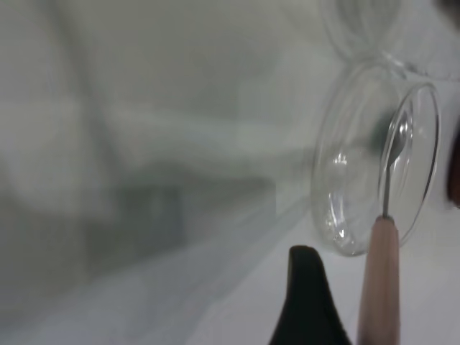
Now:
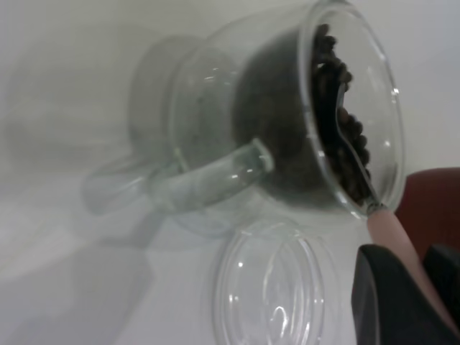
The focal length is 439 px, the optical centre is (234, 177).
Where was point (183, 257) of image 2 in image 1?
[312, 56]
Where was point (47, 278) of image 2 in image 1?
out of view
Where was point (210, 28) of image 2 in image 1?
out of view
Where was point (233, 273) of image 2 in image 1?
[344, 108]
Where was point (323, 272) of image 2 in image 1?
[402, 160]
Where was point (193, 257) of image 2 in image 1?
[319, 63]
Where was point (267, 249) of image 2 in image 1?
[375, 102]
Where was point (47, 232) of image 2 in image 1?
out of view
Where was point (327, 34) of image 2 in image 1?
out of view
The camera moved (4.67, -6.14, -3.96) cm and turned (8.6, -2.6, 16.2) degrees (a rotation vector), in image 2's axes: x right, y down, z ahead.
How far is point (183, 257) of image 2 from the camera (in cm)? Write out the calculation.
Same point in image 1: (312, 56)
Lens distortion: small
With the camera's turn undone = (312, 56) rotated by (-8.6, 2.6, -16.2) degrees = (303, 104)
Parallax in y = 104 − 257 = -153 px
Pixels from centre = 104 − 177 = -73 px
Depth = (focal length × move down − pixels from centre × move ahead) / parallax = (439 × (-6.14) − (-73) × (-3.96)) / (-153) = (-2695.46 − 289.08) / (-153) = -2984.54 / (-153) = 19.5 cm
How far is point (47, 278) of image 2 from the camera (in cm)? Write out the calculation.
Same point in image 1: out of view, so can't triangulate
Depth by eye ≈ 14.9 cm
